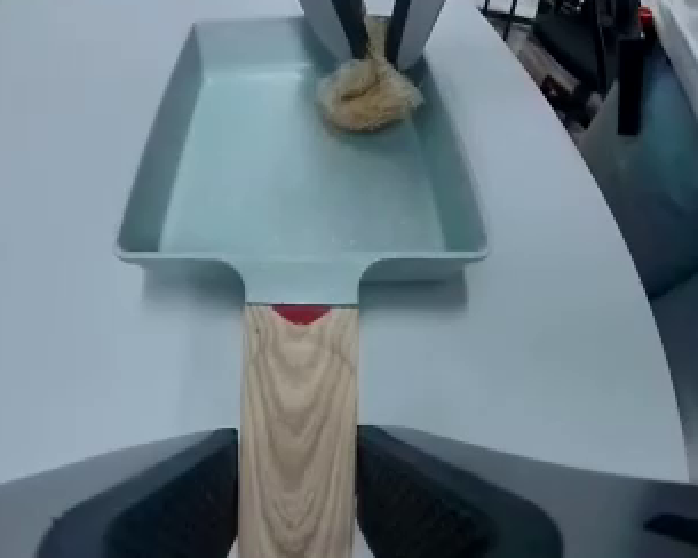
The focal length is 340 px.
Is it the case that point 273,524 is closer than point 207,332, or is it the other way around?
point 273,524

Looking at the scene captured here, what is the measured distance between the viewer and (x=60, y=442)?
0.107 m

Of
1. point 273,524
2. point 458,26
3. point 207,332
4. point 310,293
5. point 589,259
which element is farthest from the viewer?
point 458,26

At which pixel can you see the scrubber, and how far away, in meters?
(365, 97), 0.178 meters

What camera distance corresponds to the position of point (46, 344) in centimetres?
12.3

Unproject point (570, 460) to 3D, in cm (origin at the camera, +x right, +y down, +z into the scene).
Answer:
(9.7, 7.8, 13.1)

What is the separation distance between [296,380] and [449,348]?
7.5 centimetres

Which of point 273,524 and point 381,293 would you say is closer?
point 273,524

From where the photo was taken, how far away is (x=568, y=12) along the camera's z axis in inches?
39.60

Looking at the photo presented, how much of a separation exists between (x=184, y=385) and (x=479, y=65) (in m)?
0.300

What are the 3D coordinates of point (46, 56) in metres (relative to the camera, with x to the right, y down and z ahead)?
(-0.276, -0.211, 0.209)

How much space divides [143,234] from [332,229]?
0.090 m

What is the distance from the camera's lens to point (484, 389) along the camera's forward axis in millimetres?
142

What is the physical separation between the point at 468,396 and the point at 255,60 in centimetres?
24.4

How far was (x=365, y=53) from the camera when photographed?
17.7 cm

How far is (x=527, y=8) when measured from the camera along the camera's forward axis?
4.760 feet

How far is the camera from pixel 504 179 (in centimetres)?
19.5

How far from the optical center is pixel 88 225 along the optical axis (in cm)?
15.1
